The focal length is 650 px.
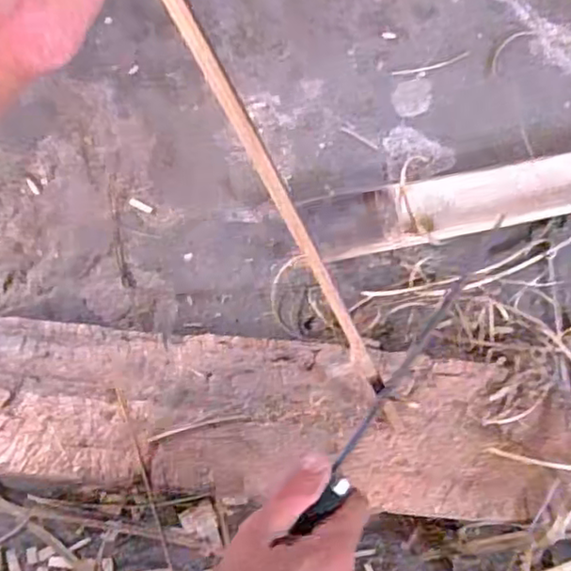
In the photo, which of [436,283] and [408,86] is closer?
[436,283]

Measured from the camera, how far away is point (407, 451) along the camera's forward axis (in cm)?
47.1

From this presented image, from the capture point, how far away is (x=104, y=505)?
49.8cm

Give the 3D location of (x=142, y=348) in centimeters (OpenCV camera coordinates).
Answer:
(-10.9, 4.9, 50.1)

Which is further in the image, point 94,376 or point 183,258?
point 183,258

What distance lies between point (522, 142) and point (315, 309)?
257 millimetres

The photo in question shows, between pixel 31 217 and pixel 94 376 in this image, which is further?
pixel 31 217

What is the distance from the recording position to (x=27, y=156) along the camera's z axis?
2.127 ft

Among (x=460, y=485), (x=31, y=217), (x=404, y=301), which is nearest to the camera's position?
(x=460, y=485)

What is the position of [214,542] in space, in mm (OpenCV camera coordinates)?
(-54, 196, 485)

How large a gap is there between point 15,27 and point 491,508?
0.411 metres

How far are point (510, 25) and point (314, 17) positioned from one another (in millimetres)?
201

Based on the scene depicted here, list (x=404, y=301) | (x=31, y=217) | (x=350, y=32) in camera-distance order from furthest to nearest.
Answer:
1. (x=350, y=32)
2. (x=31, y=217)
3. (x=404, y=301)

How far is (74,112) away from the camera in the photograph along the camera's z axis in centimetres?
66.3

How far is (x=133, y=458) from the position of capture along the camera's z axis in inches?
18.47

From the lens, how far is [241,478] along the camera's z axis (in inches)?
18.35

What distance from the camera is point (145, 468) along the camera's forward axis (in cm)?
46.8

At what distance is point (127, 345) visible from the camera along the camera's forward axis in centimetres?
50.2

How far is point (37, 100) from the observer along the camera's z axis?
26.08 inches

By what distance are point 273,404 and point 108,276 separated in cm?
20.9

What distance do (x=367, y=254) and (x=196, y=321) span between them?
160 millimetres

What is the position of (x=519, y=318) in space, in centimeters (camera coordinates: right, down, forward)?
(19.9, 2.9, 55.0)

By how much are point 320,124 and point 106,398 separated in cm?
33.4
